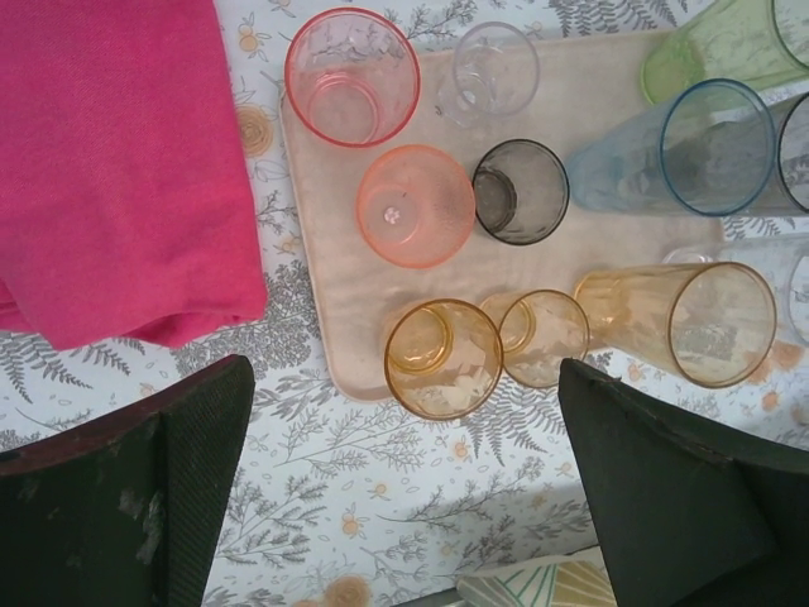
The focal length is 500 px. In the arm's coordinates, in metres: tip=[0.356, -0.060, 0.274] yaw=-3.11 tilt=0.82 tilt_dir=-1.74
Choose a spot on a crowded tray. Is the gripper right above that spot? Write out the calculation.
Crowded tray: at (339, 272)
Where the gripper would land: (344, 304)
Gap right in the image ≈ -0.003 m
Gap up in the image ≈ 0.026 m
Image right, in the arm's axes = (cos(yaw), sin(yaw)) = (cos(-3.11), sin(-3.11)) = (-1.000, -0.032)
Image up, in the arm's axes = (-sin(yaw), cos(yaw)) = (0.032, -1.000)
Move = gap right × image right + gap up × image up = -0.003 × (-1.000, -0.032) + 0.026 × (0.032, -1.000) = (0.004, -0.026) m
Goal = tip + move = (0.356, -0.060) + (0.004, -0.026) = (0.360, -0.086) m
Length of the move = √(0.004² + (-0.026)²) = 0.026 m
Lined up (within 0.02 m)? 0.026 ≥ 0.02, so no
